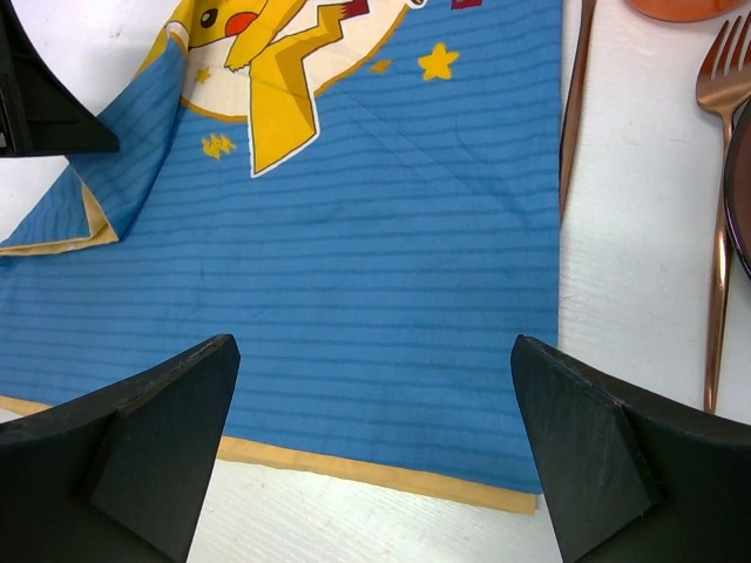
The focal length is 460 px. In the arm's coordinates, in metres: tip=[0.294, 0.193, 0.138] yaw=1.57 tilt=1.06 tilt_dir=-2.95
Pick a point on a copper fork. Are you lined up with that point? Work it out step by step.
Copper fork: at (718, 211)
Going straight down, the gripper lands at: (450, 350)
Error right in the picture ≈ 0.143 m
Error up in the picture ≈ 0.069 m
Picture right, in the arm's axes = (cos(yaw), sin(yaw)) = (cos(1.57), sin(1.57)) = (0.001, 1.000)
Picture up, in the arm's axes = (-sin(yaw), cos(yaw)) = (-1.000, 0.001)
Move = error right · picture right + error up · picture up = 0.143 · (0.001, 1.000) + 0.069 · (-1.000, 0.001) = (-0.069, 0.143) m
Goal = tip + move = (0.294, 0.193) + (-0.069, 0.143) = (0.225, 0.336) m
Distance to move = √((-0.069)² + 0.143²) = 0.159 m
Lined up (within 0.02 m)? 0.159 ≥ 0.02, so no
